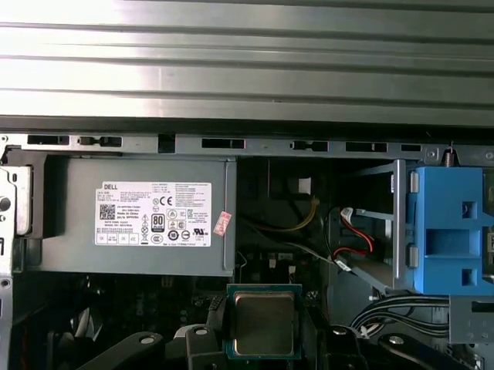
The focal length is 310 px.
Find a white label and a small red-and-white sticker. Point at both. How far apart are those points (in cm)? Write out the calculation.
White label: pixel (137, 213), depth ≈ 20.4 cm
Small red-and-white sticker: pixel (220, 229), depth ≈ 20.4 cm
Offset in the image plane ≈ 5.6 cm
Depth offset = 20.4 - 20.4 = 0.0 cm
Distance = √(offset in the image plane² + depth offset²) = √(5.6² + 0.0²) = 5.6 cm
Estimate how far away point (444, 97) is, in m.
0.363
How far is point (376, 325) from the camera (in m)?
0.287
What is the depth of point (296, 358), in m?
0.147
